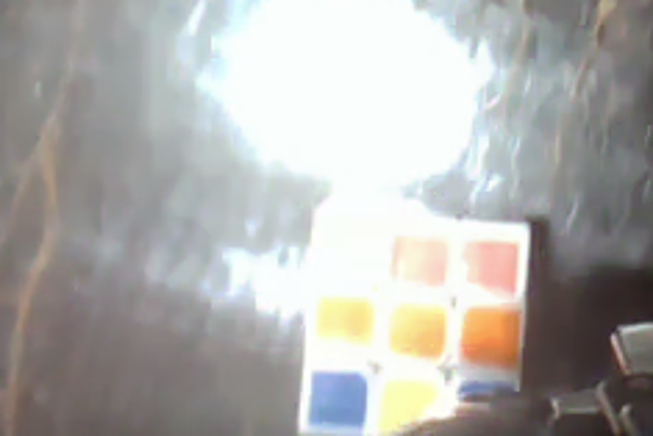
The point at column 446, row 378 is 5.5 cm above the tabletop.
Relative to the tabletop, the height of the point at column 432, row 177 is 0.0 cm.
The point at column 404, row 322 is 5.6 cm above the tabletop.
